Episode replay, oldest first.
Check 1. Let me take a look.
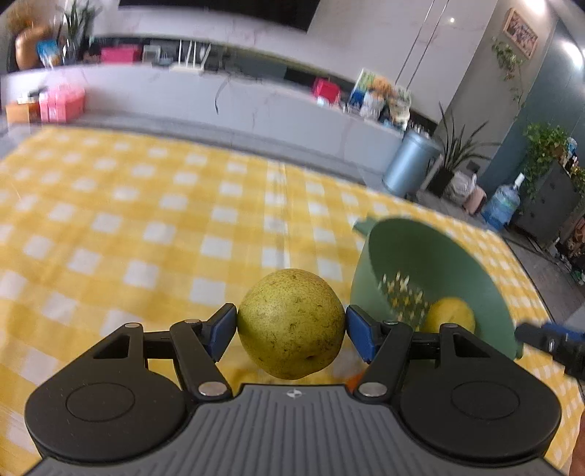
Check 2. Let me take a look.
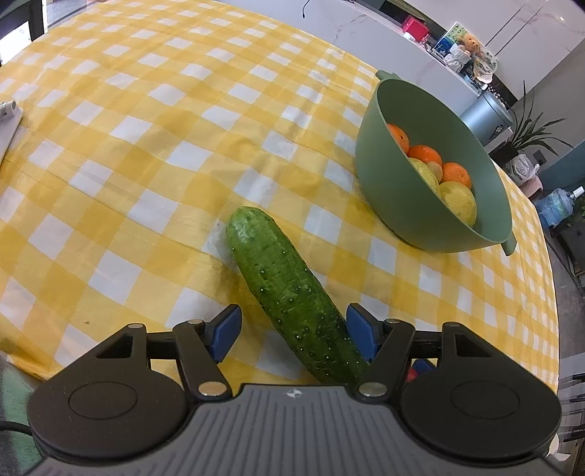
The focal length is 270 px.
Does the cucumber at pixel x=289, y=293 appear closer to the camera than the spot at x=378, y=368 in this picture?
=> no
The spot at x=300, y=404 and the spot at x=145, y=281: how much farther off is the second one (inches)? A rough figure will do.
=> 4
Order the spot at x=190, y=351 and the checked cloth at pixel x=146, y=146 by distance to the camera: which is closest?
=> spot at x=190, y=351
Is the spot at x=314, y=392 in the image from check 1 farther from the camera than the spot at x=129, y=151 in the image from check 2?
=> no
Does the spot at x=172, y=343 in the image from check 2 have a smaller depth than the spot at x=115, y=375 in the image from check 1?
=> no
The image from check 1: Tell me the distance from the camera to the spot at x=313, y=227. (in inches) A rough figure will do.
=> 14
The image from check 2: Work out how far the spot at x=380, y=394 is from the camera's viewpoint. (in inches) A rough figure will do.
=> 2
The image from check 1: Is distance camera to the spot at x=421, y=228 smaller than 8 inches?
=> no
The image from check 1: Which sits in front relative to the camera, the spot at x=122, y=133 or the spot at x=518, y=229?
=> spot at x=122, y=133
